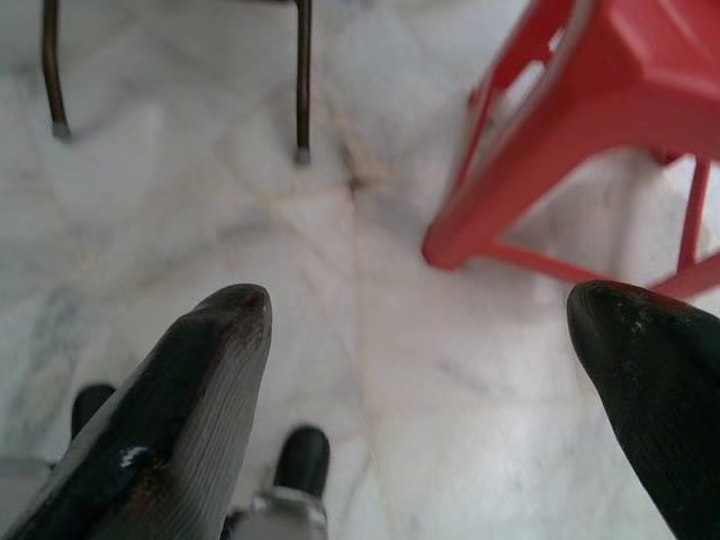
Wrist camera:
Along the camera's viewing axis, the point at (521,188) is 0.451m out.
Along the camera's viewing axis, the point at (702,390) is 0.063m out.
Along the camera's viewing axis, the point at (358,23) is 0.830m out.
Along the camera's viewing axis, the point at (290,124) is 0.776m out.
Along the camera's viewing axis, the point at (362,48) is 0.815m out.
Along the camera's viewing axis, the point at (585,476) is 0.633m out.
